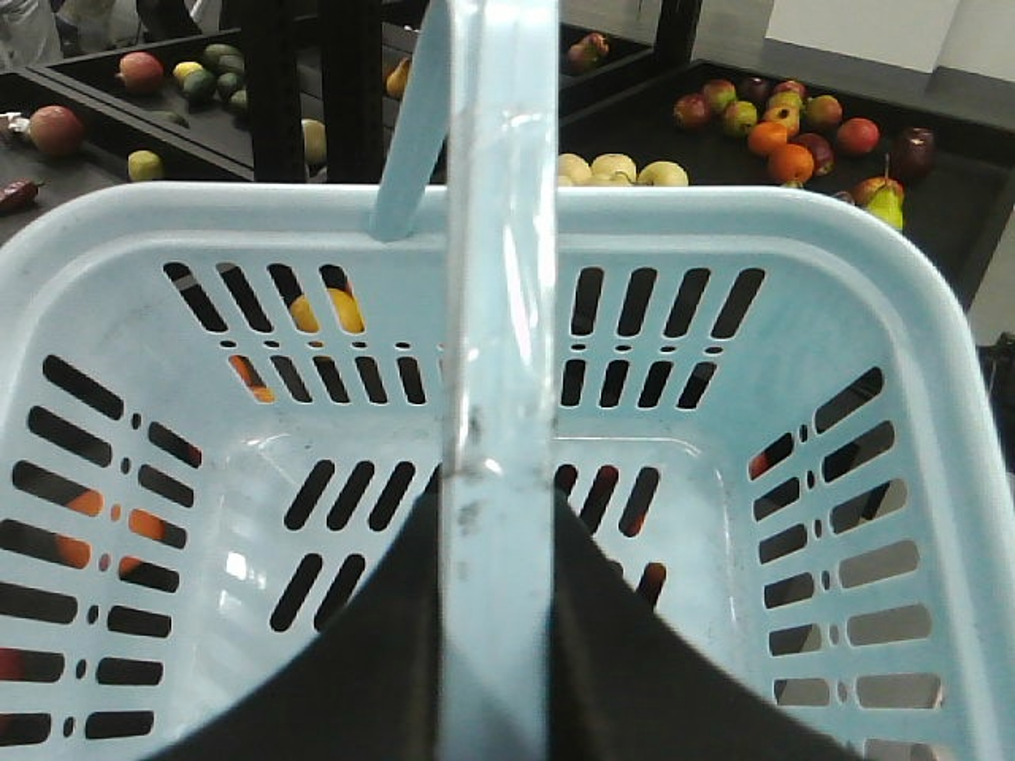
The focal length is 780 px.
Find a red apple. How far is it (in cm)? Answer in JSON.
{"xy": [54, 127], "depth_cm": 132.4}
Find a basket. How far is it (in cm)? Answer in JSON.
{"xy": [773, 444], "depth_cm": 30.1}
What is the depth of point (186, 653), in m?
0.306
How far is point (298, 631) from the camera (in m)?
0.310
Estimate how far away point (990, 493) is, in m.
0.189
